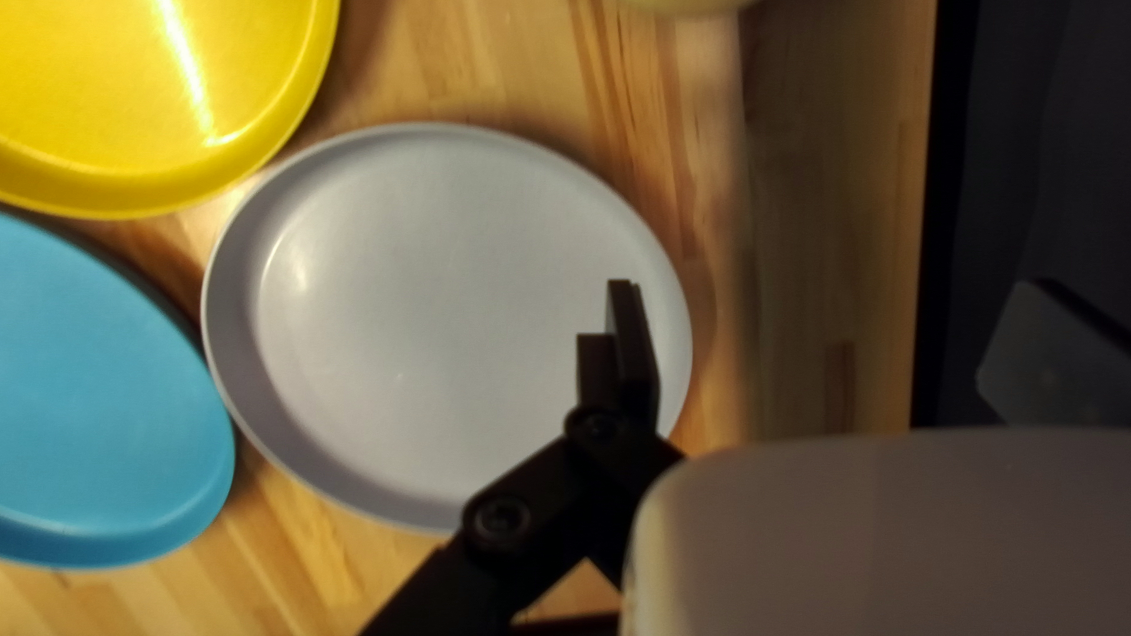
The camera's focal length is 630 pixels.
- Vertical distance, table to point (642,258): 0.0 centimetres
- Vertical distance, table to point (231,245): 1.9 centimetres
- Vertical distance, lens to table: 29.8 centimetres
